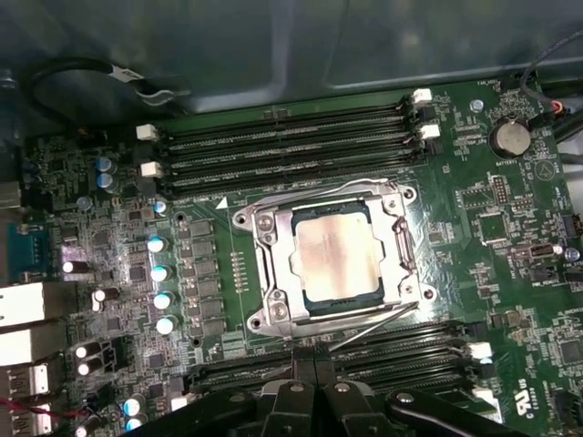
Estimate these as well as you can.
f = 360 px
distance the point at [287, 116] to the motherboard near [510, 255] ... 6 inches
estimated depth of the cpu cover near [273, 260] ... 7 inches
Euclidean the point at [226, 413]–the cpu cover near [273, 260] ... 4 inches
